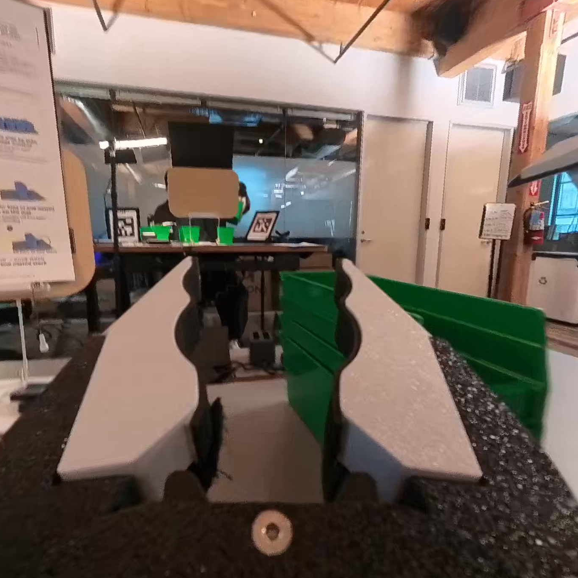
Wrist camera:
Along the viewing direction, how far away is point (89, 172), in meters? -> 3.60
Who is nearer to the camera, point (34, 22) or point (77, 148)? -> point (34, 22)
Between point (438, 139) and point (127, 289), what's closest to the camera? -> point (127, 289)
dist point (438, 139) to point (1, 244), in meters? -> 5.05
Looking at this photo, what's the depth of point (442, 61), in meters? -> 4.33
